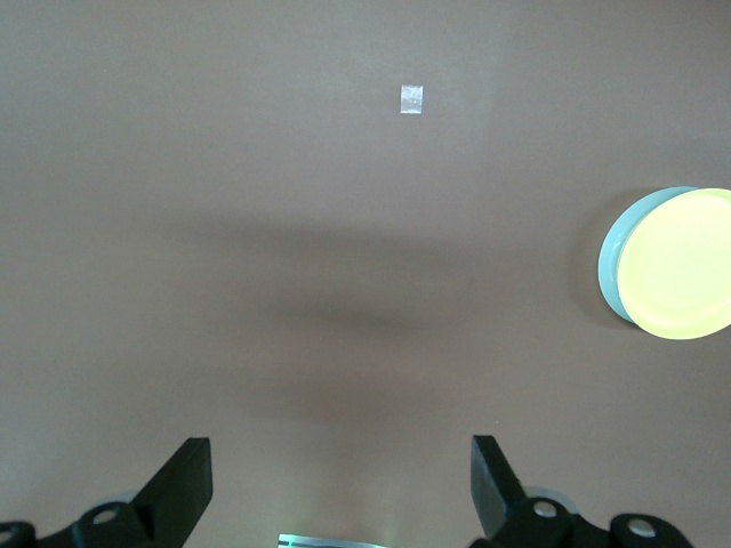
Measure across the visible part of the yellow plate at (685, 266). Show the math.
Real span ~ 16.8 cm
Edges: (673, 198), (673, 338)
Apparent span = 338 - 198 = 140 px
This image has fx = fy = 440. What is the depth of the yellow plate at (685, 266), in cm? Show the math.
Distance = focal length * real span / apparent span = 440 * 16.8 / 140 = 52.8 cm
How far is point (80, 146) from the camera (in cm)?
50.4
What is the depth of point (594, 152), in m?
0.51
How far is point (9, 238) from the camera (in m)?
0.53
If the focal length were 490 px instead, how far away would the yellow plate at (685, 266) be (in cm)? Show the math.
Distance = focal length * real span / apparent span = 490 * 16.8 / 140 = 58.8 cm
